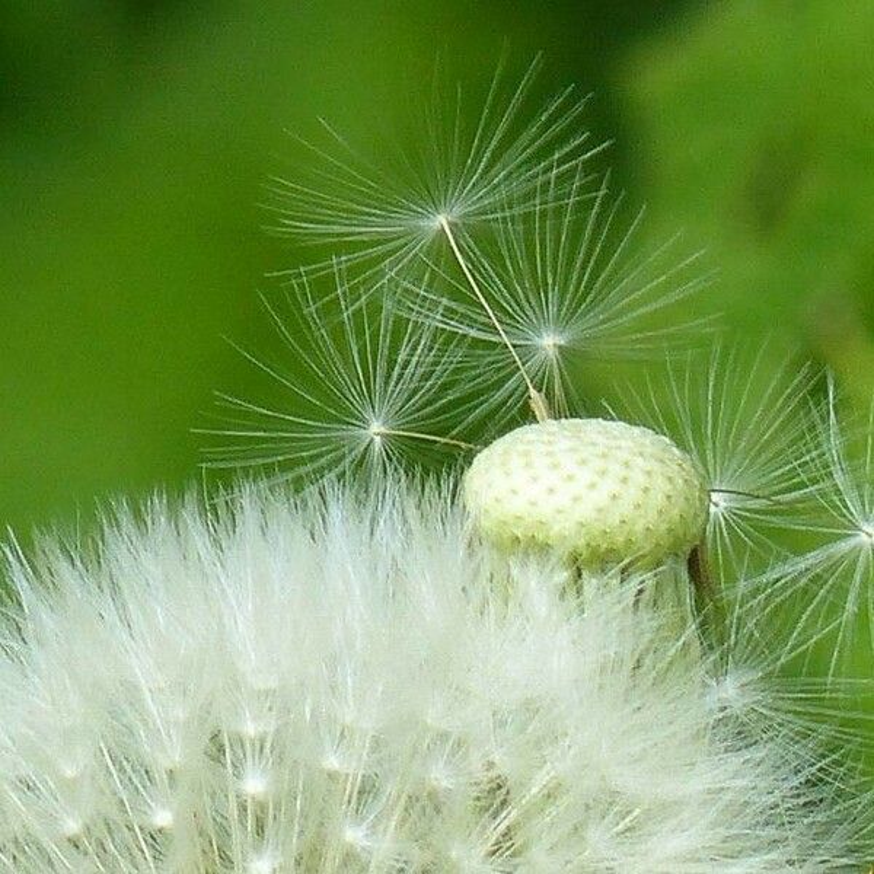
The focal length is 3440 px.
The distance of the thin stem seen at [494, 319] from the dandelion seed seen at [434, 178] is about 0.7 in.
